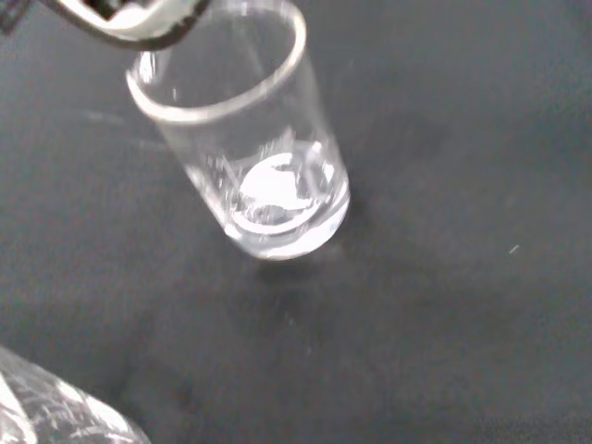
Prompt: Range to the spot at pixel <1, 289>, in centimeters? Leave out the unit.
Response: 30.4

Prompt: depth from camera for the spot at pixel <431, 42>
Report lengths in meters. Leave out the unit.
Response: 0.327

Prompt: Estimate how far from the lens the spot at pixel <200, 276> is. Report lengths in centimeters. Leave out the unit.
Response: 27.3

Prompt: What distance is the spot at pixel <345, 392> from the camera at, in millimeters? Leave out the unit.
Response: 221

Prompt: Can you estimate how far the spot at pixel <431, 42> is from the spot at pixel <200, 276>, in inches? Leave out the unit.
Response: 7.4

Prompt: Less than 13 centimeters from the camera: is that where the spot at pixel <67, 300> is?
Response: No

